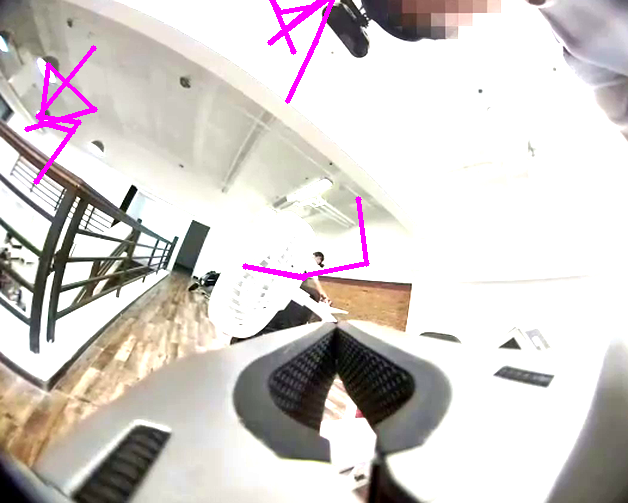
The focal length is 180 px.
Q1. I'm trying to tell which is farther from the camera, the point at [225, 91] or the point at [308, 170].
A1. The point at [308, 170] is more distant.

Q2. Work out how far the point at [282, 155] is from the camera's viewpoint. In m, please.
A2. That's 3.34 meters.

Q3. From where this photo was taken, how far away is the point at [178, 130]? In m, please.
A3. Roughly 3.09 meters from the viewpoint.

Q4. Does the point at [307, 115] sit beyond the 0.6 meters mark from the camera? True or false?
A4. True.

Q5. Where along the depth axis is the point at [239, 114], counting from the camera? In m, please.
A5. Looks like 2.50 meters.

